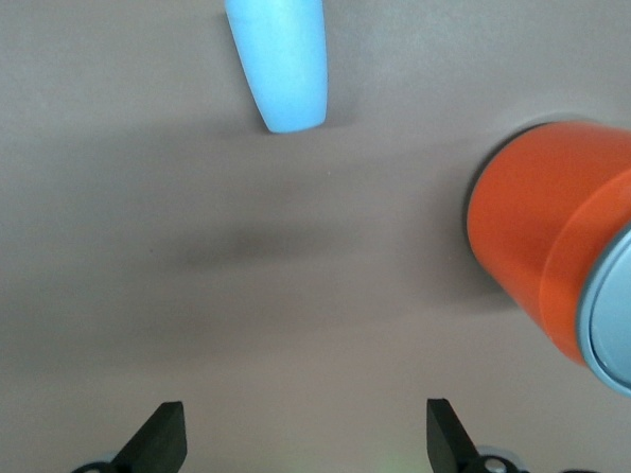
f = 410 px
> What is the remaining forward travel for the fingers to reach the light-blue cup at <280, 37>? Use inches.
Approximately 6.7 inches.
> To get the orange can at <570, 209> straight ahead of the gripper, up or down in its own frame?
Up.
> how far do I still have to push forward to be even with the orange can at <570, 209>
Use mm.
Approximately 123 millimetres.
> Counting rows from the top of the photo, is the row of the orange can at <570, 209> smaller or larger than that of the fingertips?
Smaller.
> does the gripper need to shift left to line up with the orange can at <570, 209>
No.
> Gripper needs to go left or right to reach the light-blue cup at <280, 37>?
Left.
